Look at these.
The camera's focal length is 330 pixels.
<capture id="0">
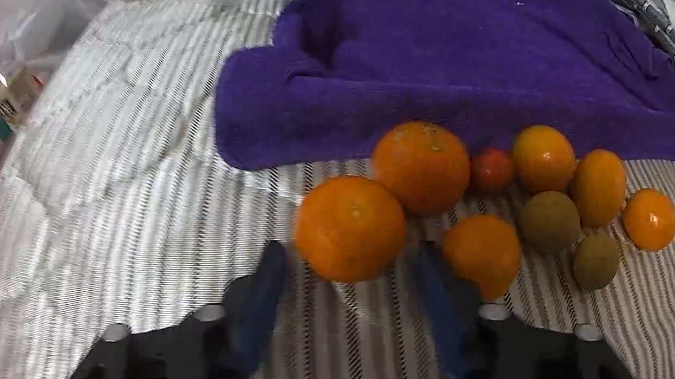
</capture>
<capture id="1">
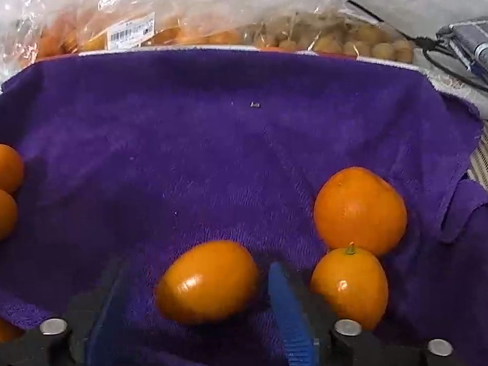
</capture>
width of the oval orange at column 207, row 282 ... 4.1 cm.
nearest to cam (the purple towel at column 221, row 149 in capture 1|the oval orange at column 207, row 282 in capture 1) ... The oval orange.
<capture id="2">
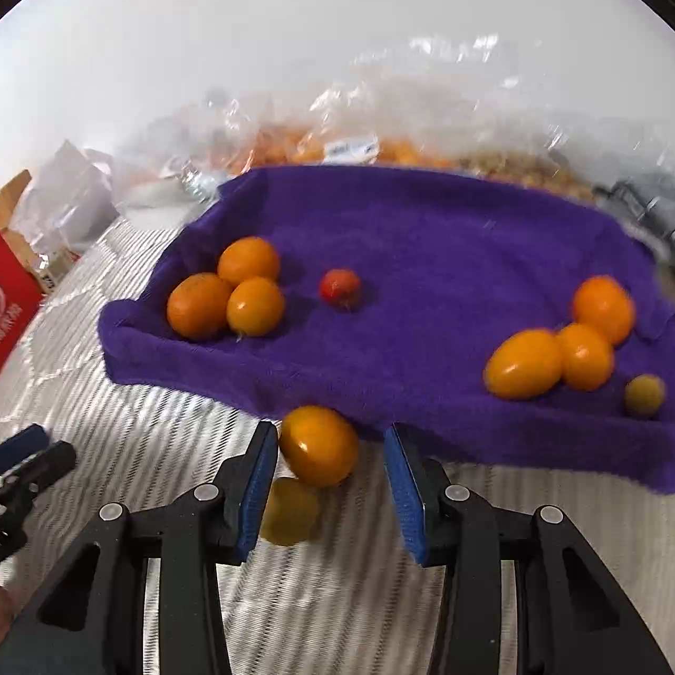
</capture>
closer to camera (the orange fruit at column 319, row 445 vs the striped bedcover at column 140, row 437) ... The orange fruit.
